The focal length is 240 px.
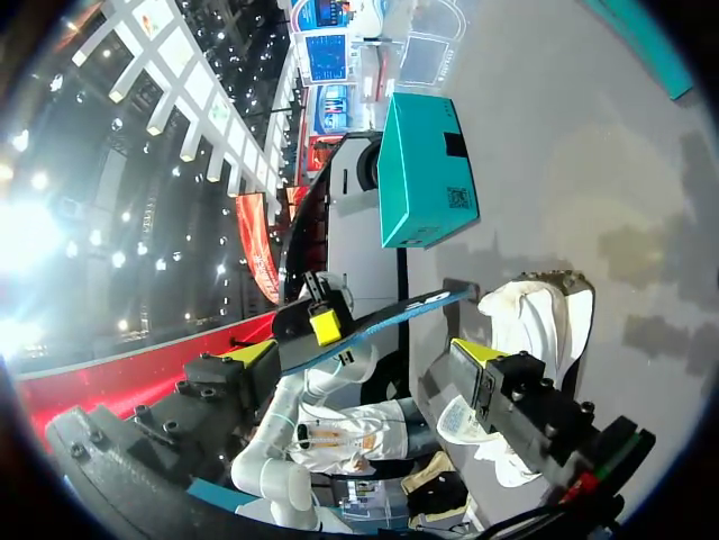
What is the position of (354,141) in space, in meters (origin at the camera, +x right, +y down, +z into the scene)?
(-0.139, -1.554, 2.874)

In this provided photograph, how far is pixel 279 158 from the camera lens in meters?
6.879

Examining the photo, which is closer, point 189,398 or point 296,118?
point 189,398

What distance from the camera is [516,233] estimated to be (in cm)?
29.8

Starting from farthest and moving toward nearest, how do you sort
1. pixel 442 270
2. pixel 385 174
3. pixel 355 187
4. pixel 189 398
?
pixel 355 187 → pixel 385 174 → pixel 442 270 → pixel 189 398

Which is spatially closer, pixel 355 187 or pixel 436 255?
pixel 436 255

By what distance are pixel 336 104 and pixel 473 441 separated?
7918 mm

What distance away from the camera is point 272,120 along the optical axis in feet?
21.226

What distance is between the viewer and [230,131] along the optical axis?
17.910ft

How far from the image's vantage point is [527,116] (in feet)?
0.730

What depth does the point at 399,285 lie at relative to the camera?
2.713 meters

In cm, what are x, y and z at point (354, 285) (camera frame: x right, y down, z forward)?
(-11.9, 28.8, 266.2)

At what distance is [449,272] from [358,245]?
2.164 meters

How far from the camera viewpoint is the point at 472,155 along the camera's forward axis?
1.315 ft

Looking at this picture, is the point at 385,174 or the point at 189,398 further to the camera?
the point at 385,174

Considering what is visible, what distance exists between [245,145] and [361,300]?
651.8 centimetres

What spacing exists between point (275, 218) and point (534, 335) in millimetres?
7216

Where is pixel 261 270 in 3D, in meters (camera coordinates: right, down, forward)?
(-3.006, 0.324, 6.459)

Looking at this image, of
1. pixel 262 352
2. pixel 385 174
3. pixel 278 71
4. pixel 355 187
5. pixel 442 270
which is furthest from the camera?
pixel 278 71

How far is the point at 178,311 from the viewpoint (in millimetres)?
4402

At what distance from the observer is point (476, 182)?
15.70 inches

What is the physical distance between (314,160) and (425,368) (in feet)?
22.846

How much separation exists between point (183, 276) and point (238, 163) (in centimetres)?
369.1
